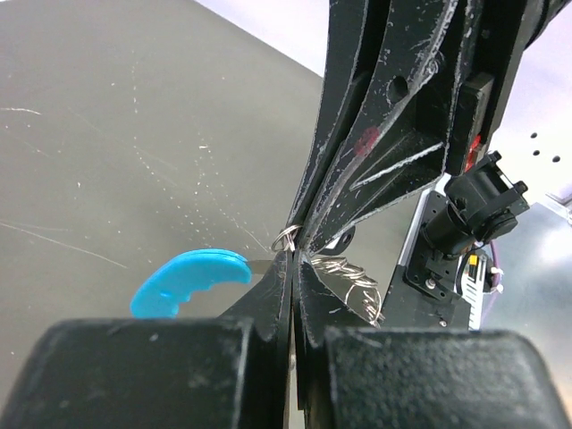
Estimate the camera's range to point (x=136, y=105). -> Around 0.490 m
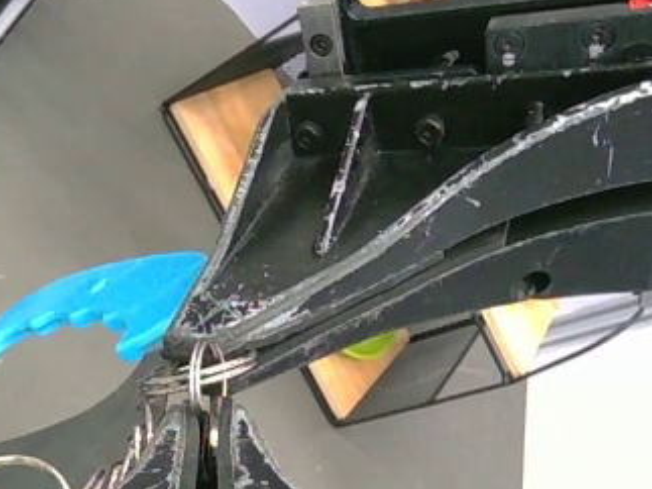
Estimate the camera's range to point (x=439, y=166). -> Around 0.186 m
